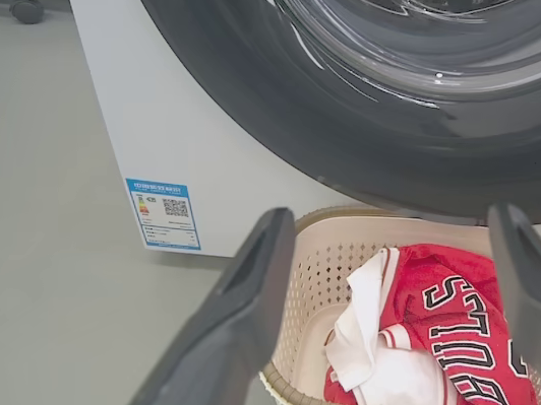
Camera distance of the point at 113,380 (mm)? No need to be exact. -> 518 mm
is the camera less than 300 mm away from the point at 80,280
(Y/N) -> N
I'd like the distance from the camera to the point at 140,309. Give it in mm. No need to be exact. -> 574 mm
Give an estimate of the distance between the point at 113,380 and the point at 21,310. Give it in mm. No need to be exact. -> 124 mm
the camera and the point at 59,226 less than 500 mm apart? (Y/N) -> N
Is the gap between the camera and the point at 21,310 smaller than 1000 mm? (Y/N) -> Y
does the point at 10,291 exceed 1000 mm in distance from the camera
(Y/N) -> N
